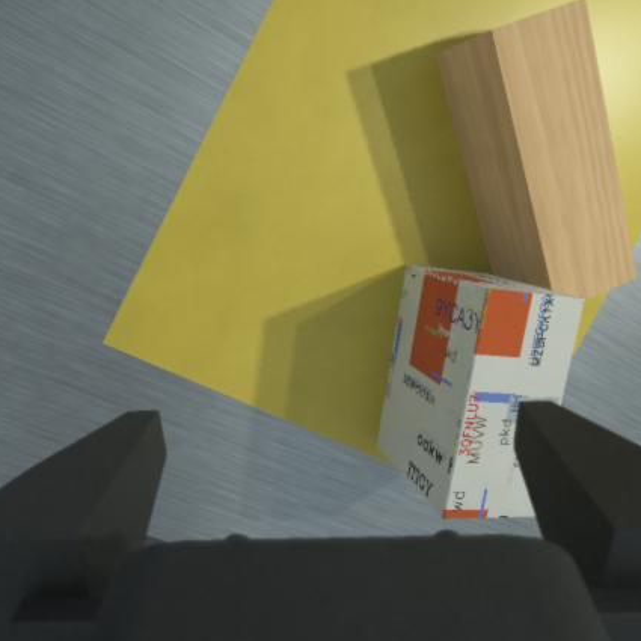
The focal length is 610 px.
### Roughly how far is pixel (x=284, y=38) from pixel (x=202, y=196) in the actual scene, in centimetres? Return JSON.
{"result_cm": 9}

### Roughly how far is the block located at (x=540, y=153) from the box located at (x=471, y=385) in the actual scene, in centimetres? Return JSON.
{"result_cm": 12}

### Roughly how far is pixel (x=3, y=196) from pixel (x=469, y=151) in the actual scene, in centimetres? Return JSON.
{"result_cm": 25}

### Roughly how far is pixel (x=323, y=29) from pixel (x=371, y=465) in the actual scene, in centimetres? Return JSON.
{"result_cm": 26}

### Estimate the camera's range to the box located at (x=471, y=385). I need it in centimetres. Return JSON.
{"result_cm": 29}

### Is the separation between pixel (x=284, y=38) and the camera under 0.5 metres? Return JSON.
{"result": true}

